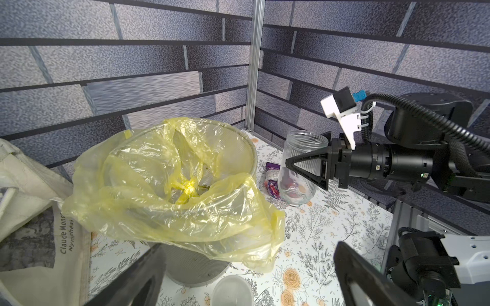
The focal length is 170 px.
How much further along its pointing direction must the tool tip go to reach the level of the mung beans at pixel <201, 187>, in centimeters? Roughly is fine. 27 centimeters
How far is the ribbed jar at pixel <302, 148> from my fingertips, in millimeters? 255 millimeters
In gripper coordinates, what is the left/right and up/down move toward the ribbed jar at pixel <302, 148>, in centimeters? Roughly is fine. right 10 centimeters, then down 5 centimeters
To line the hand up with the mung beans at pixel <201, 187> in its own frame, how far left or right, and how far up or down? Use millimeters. left 107 millimeters, then down 164 millimeters
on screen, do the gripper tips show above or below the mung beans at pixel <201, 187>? below
